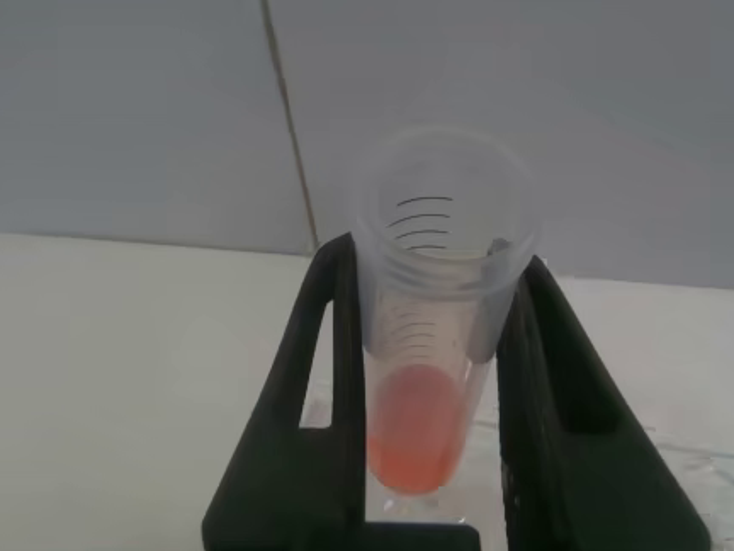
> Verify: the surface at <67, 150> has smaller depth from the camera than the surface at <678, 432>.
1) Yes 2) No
2) No
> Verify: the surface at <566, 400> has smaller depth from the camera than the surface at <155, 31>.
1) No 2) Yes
2) Yes
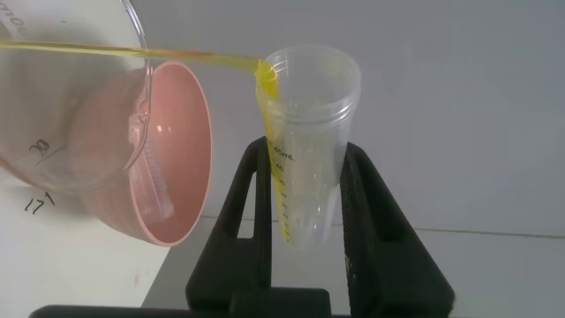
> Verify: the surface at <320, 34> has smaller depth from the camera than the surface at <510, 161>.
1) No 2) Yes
2) Yes
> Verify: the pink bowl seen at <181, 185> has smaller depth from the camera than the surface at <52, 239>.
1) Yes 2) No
2) No
